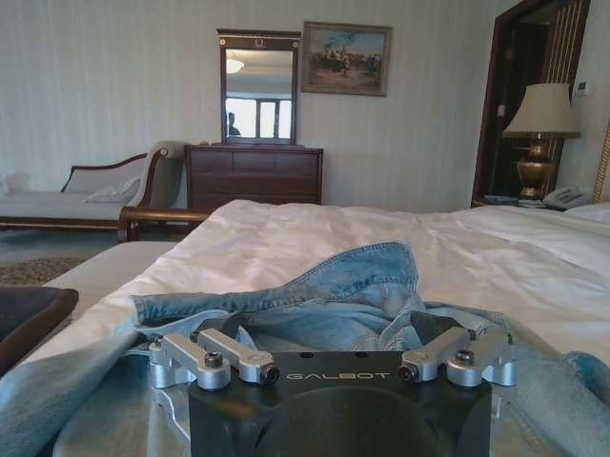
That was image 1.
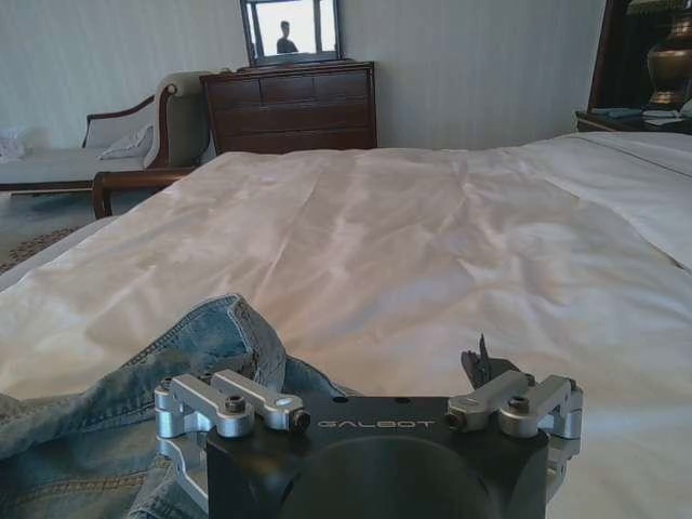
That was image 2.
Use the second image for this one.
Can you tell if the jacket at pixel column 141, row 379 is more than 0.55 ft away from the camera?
yes
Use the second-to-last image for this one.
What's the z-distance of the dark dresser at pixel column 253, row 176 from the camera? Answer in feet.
10.5 ft
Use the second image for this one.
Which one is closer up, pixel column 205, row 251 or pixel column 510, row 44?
pixel column 205, row 251
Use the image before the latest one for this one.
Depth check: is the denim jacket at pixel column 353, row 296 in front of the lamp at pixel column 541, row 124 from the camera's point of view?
yes
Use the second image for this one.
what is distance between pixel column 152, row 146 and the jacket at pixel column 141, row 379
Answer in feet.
9.1 ft
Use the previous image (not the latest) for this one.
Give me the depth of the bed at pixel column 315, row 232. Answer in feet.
3.9 ft
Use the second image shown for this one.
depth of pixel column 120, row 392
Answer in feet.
1.3 ft
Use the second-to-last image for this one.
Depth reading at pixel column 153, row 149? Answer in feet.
9.5 ft
